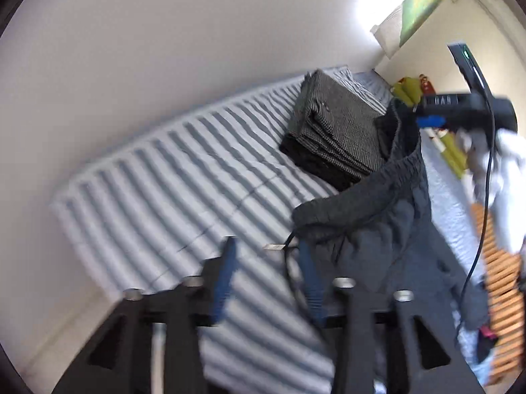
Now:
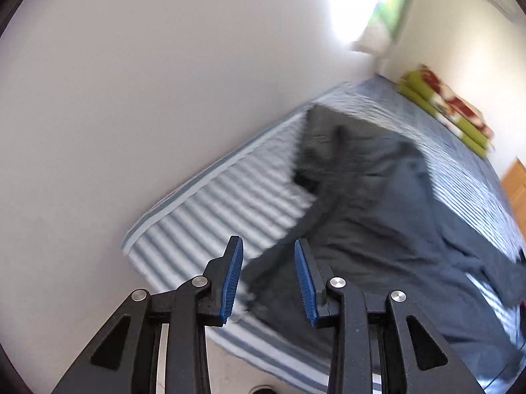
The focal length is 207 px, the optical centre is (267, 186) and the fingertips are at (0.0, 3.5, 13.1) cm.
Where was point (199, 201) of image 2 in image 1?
[162, 150]
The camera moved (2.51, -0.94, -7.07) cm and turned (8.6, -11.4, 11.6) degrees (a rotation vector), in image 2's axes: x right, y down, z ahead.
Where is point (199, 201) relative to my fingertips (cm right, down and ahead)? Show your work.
Same point in image 1: (162, 150)
Lens distortion: too large to triangulate
Estimated depth: about 28.5 cm
Right of the camera: about -9.7 cm
Down from the camera: about 2.1 cm
From the fingertips = (right, down, depth) - fingertips = (-9.7, 2.1, 28.5) - (0.0, 3.5, 13.1) = (-9.7, -1.4, 15.4) cm
Is that point where the fingertips would close? no
